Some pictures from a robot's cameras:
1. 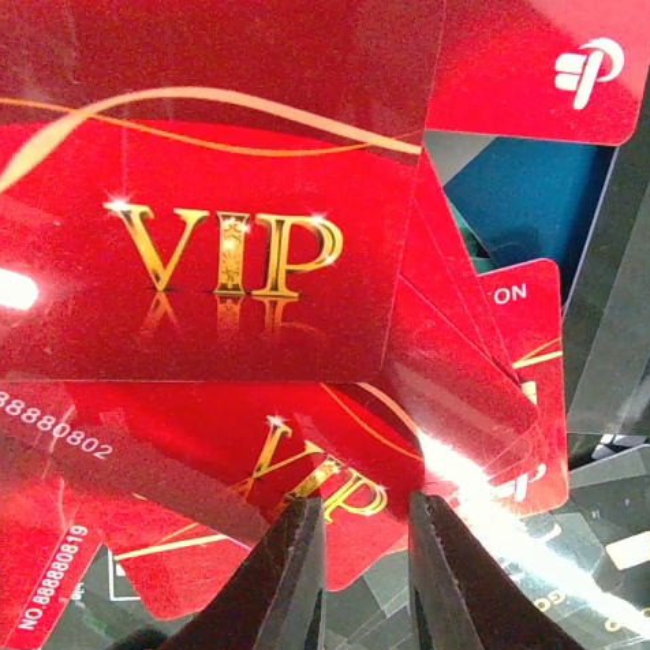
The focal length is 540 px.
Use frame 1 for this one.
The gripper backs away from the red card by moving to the left.
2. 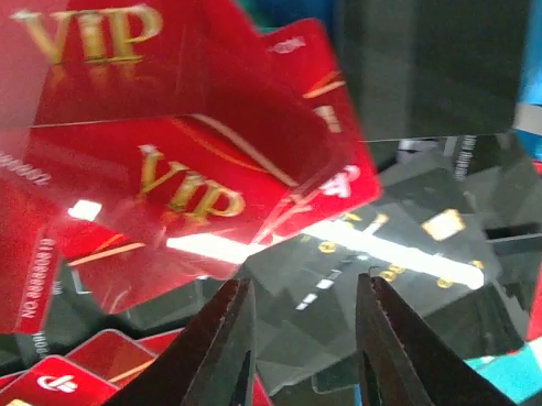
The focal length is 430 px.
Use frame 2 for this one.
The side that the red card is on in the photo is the left.
